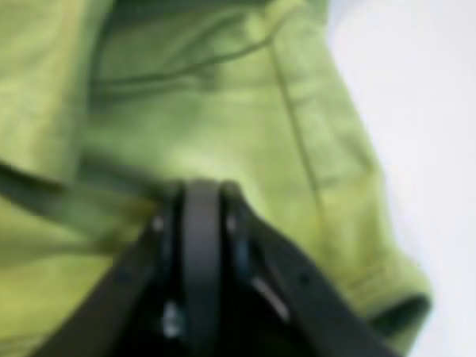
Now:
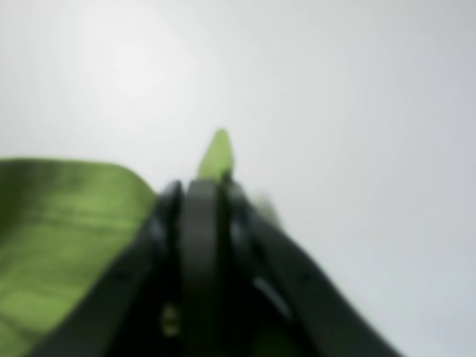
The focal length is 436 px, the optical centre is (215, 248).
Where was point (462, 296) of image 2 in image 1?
out of view
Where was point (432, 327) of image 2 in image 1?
out of view
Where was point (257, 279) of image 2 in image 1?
on the gripper
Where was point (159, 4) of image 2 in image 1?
out of view
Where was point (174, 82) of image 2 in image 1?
out of view
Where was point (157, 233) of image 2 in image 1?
on the gripper
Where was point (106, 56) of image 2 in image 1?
out of view
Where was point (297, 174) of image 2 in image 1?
out of view
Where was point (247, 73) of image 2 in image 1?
out of view
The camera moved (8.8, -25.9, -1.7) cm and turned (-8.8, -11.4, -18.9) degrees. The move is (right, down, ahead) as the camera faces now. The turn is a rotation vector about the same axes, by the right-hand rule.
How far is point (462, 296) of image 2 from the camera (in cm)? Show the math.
Same point in image 1: out of view, so can't triangulate
Estimated depth ~ 12.7 cm
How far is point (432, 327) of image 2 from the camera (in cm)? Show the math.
Same point in image 1: out of view, so can't triangulate
Estimated depth ~ 12.7 cm
